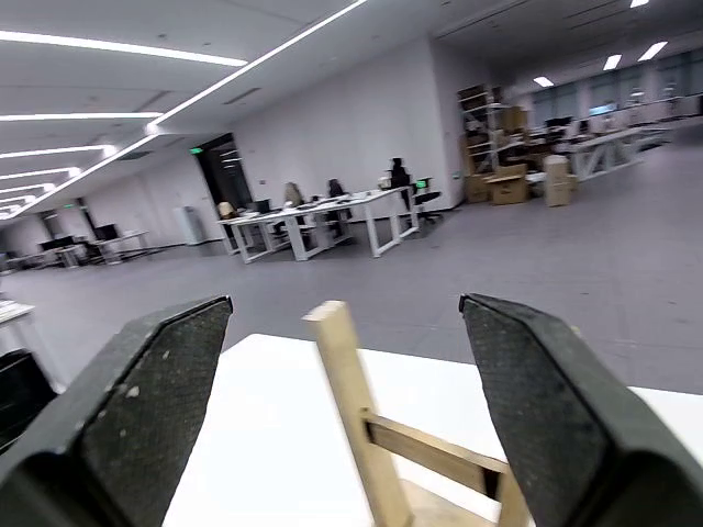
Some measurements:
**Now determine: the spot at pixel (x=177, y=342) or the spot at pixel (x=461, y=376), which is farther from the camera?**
spot at pixel (x=461, y=376)

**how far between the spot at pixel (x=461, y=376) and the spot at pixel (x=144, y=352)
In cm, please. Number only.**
52.5

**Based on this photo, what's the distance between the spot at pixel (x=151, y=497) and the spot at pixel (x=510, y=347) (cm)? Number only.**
8.0

